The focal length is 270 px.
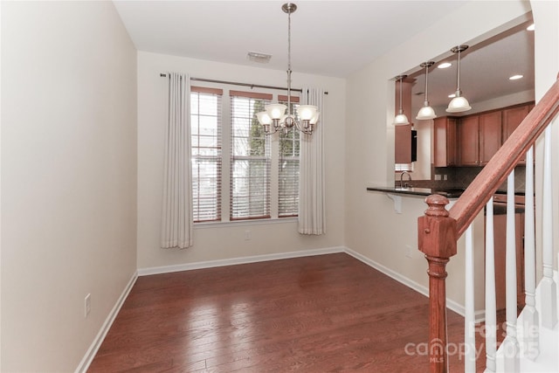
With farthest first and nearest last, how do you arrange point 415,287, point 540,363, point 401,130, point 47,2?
point 401,130 → point 415,287 → point 47,2 → point 540,363

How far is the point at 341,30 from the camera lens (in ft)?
9.41

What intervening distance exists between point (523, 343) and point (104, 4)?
11.2ft

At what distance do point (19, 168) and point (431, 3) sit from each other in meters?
3.23

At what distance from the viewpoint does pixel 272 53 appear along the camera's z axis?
3400 millimetres

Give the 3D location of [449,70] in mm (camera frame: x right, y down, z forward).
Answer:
(2484, -1699, 3906)

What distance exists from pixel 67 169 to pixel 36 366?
40.3 inches

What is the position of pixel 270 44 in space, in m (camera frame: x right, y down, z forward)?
(-0.11, -1.68, 3.18)

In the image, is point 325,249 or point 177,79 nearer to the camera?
point 177,79

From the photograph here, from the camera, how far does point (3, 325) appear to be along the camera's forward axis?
1.08m

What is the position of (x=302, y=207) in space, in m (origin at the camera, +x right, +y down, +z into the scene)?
(0.34, 0.31, 3.97)

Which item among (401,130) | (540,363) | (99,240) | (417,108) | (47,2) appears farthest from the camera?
(417,108)

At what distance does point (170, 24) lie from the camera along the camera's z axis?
9.11ft

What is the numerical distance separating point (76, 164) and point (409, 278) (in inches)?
133

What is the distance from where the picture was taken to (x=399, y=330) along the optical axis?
87.3 inches

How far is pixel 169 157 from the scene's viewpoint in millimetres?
3348

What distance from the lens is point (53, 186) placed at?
4.75 feet

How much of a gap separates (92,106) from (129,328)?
1810 mm

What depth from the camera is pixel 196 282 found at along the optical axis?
10.5 feet

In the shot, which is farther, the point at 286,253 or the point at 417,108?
the point at 417,108

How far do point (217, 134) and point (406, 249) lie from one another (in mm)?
2842

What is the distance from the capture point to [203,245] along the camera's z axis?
3682 millimetres

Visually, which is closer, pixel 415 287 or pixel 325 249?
pixel 415 287
